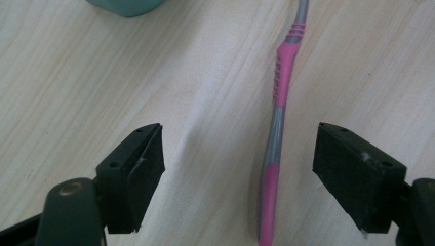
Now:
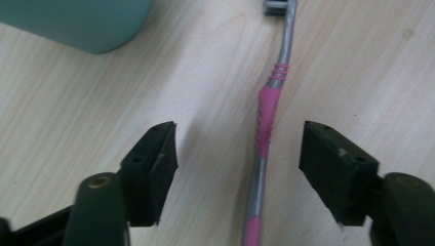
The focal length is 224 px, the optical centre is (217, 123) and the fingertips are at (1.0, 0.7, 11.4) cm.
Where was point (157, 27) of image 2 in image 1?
out of view
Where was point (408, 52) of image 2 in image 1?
[420, 16]
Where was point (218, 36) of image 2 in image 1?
[239, 3]
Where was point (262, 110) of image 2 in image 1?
[281, 63]
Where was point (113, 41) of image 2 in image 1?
[144, 6]
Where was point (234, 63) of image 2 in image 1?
[253, 26]
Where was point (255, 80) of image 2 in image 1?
[273, 41]
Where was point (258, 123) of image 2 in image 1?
[276, 76]
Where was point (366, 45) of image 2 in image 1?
[379, 9]
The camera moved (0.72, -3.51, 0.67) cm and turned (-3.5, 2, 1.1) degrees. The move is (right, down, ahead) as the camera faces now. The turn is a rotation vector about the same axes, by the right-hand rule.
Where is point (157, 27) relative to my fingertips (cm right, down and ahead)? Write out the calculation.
Same point in image 1: out of view, so can't triangulate
Depth by eye ≈ 12.9 cm
Right of the camera = (x − centre x) × depth ÷ focal length = (157 − 217) × 12.9 ÷ 224 = -3.5 cm
Down from the camera = (y − centre y) × depth ÷ focal length = (27 − 123) × 12.9 ÷ 224 = -5.5 cm
From the fingertips = (right, down, depth) − fingertips = (-3.5, -5.5, 12.9) − (1.0, 0.7, 11.4) = (-4.5, -6.2, 1.5) cm
Would the fingertips close on that exact spot? no
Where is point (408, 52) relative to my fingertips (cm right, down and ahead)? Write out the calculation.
Same point in image 1: (420, 16)
Lens distortion: small
With the camera's turn undone = (420, 16) rotated by (3.5, -2, -1.1) degrees = (410, -2)
Shift in y = -2 − 52 = -54 px
Pixels from centre = -2 − 123 = -125 px
Depth = (focal length × move down − pixels from centre × move ahead) ÷ shift = (224 × (-3.51) − (-125) × 0.67) ÷ (-54) = (-786.24 − (-83.75)) ÷ (-54) = -702.49 ÷ (-54) = 13.0 cm
Right of the camera = (x − centre x) × depth ÷ focal length = (408 − 217) × 13.0 ÷ 224 = 11.1 cm
Down from the camera = (y − centre y) × depth ÷ focal length = (52 − 123) × 13.0 ÷ 224 = -4.1 cm
From the fingertips = (right, down, depth) − fingertips = (11.1, -4.1, 13.0) − (1.0, 0.7, 11.4) = (10.1, -4.8, 1.6) cm
Would the fingertips close on that exact spot? no
